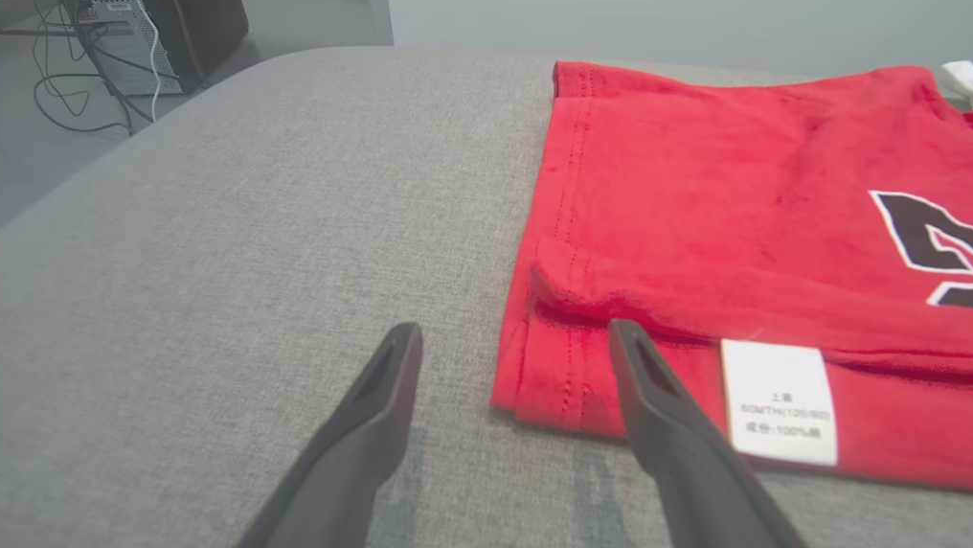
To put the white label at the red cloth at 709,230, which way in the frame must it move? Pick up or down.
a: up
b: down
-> a
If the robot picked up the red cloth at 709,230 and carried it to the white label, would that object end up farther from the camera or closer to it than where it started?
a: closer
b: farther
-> a
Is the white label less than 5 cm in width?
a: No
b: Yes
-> b
